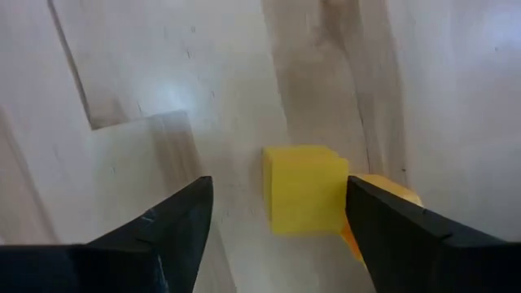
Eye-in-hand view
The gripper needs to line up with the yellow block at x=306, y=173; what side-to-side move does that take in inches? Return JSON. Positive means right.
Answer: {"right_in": 0.3}
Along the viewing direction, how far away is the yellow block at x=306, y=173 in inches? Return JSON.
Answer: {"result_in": 4.0}
